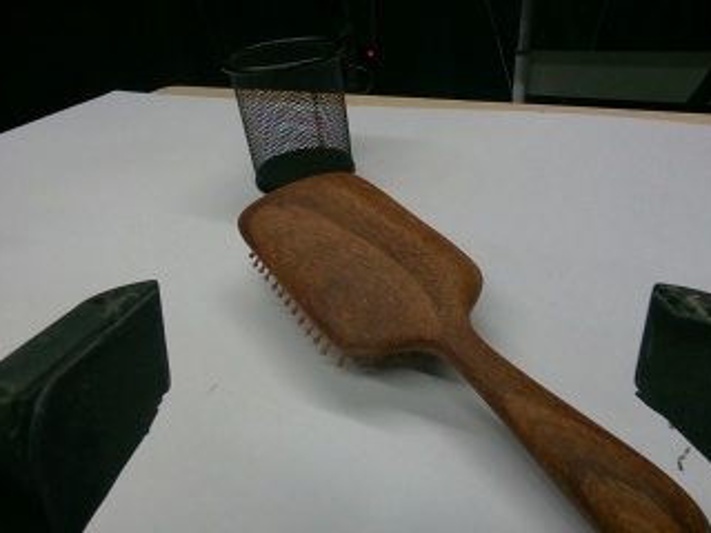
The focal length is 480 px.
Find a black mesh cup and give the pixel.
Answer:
(292, 114)

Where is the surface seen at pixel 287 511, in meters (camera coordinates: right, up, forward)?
(-0.024, -0.088, 0.173)

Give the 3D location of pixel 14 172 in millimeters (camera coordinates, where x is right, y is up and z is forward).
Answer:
(-340, 94, 480)

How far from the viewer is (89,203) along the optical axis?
40.4cm

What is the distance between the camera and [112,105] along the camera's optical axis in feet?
2.105

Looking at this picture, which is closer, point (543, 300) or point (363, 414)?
point (363, 414)

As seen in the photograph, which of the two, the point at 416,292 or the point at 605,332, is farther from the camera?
the point at 605,332

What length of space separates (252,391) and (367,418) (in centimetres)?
5.6

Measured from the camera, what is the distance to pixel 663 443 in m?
0.178

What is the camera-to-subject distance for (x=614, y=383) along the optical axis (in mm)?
202

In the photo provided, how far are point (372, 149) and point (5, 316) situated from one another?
0.295 m

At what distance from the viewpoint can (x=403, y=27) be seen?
5.896 ft

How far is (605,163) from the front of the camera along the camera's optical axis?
35.8cm

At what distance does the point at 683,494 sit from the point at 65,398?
165 millimetres

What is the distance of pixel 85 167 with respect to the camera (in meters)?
0.471

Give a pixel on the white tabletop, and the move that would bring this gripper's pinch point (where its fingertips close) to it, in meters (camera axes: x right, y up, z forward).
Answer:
(607, 212), offset (0.151, 0.041, 0.193)

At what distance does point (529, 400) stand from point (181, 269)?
225mm

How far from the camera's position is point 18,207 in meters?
0.411

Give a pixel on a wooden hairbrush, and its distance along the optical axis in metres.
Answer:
[376, 276], 0.212 metres

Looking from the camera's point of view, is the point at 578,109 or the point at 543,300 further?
the point at 578,109
